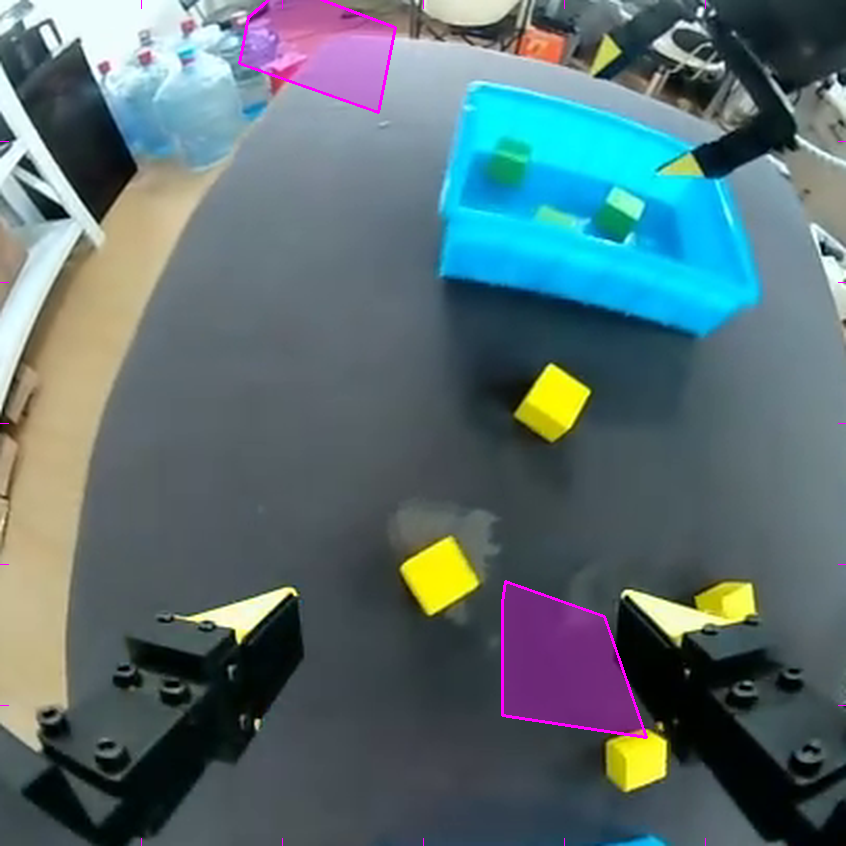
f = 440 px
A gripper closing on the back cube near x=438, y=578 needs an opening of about 3.5 cm.
